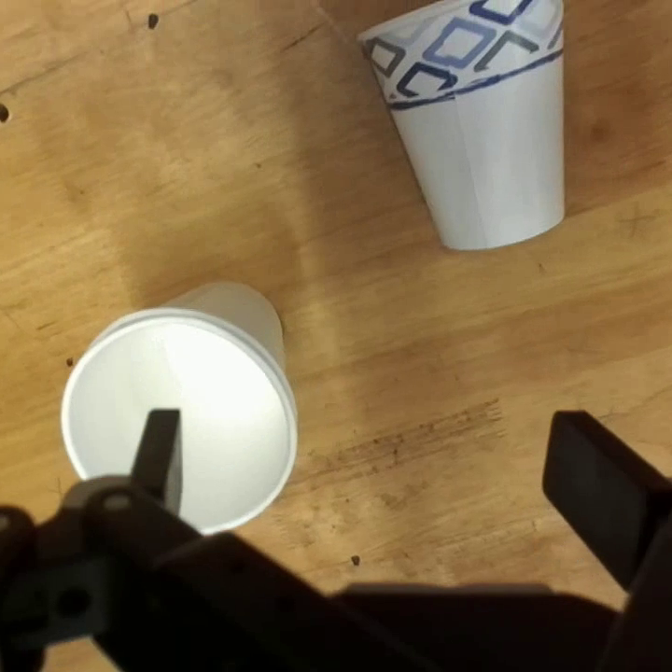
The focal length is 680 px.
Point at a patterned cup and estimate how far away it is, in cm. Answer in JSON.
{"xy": [465, 54], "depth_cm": 24.5}
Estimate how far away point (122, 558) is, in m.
0.103
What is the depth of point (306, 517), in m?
0.390
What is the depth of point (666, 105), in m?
0.298
